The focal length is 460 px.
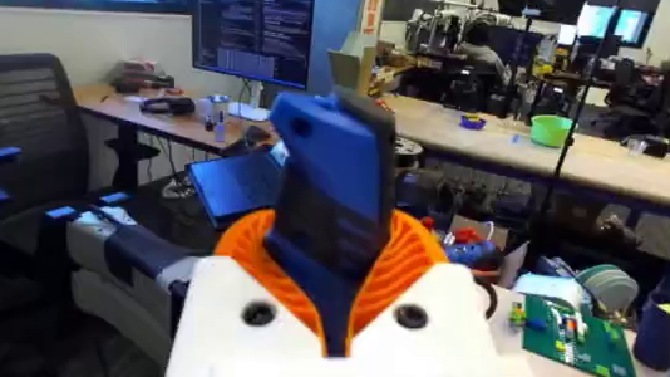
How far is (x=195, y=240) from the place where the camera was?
249.3 cm

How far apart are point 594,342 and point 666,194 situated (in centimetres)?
151.5

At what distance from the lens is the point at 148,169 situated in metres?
2.948

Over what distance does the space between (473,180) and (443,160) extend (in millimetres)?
1395

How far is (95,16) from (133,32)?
244 millimetres

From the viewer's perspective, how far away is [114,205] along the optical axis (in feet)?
1.764

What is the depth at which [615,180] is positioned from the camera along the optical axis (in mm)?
1976

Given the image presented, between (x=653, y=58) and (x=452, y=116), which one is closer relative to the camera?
(x=452, y=116)

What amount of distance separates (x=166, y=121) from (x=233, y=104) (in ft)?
1.338

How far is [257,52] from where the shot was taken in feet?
6.459

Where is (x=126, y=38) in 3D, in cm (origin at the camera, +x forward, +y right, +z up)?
(247.2, -114.7, 82.4)

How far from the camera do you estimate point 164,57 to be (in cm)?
275.6

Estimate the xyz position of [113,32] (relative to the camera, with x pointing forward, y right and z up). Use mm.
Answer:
(2389, -1176, 831)

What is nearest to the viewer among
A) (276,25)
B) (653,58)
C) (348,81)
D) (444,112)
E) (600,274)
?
(600,274)

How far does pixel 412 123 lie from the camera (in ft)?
7.793

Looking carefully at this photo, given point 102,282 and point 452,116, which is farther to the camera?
point 452,116

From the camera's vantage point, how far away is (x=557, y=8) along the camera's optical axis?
5.930 meters

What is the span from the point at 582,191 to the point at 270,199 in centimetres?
149.0

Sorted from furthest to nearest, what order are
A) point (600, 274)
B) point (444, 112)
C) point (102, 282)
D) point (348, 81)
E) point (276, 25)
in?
point (444, 112) > point (348, 81) > point (276, 25) > point (600, 274) > point (102, 282)

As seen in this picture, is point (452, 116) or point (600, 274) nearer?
point (600, 274)

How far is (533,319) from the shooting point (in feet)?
2.515

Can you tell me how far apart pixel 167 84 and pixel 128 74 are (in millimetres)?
195

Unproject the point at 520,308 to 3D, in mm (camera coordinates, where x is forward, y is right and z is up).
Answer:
(807, 320, -208)
